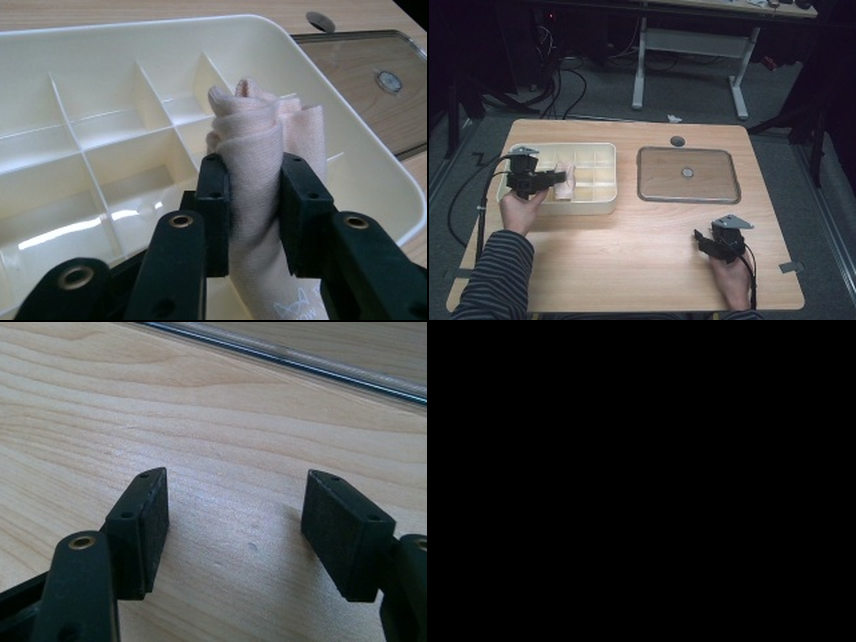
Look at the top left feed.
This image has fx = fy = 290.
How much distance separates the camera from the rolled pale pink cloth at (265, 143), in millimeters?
87

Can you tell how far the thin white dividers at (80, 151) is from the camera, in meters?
0.165

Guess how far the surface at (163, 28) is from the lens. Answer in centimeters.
20.5

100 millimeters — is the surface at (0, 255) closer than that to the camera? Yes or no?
no

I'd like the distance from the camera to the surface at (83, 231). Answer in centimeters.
18.7

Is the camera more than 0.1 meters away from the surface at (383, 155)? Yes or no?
yes

